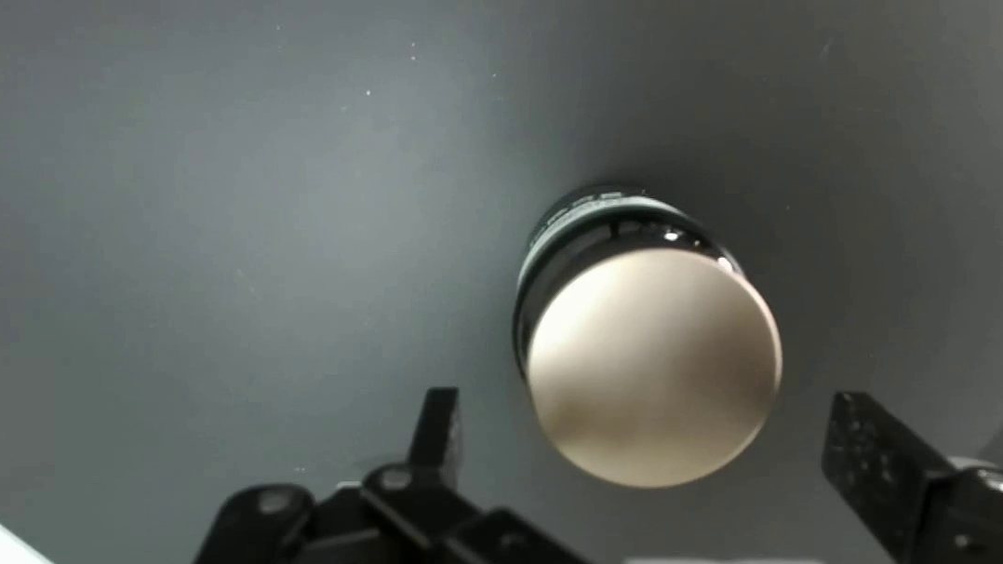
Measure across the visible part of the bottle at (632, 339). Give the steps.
Real size ≈ 5.7 cm
Opposite edges: (533, 408), (739, 265)
Apparent size = √((739 - 533)² + (408 - 265)²) = 251 px
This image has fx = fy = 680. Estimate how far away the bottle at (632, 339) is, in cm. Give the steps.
Distance from the camera = focal length × real size / apparent size = 680 × 5.7 / 251 = 15.4 cm
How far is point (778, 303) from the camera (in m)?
0.26
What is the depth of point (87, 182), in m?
0.26
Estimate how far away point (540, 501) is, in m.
0.29
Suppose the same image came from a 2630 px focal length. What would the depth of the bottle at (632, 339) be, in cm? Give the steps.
Distance from the camera = focal length × real size / apparent size = 2630 × 5.7 / 251 = 59.7 cm
